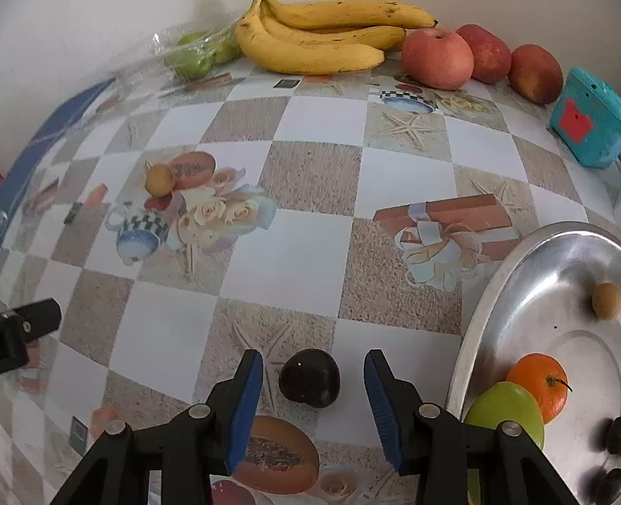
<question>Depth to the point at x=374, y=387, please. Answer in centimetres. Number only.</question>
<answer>9.4</answer>
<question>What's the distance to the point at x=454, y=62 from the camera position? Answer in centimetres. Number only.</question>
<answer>19.5</answer>
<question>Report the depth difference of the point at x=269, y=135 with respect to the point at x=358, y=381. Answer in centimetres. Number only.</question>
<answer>8.3</answer>
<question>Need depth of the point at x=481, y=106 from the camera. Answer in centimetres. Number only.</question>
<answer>21.9</answer>
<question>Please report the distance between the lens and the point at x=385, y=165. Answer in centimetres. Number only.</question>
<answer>18.4</answer>
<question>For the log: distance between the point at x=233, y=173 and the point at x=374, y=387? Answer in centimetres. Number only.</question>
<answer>16.6</answer>
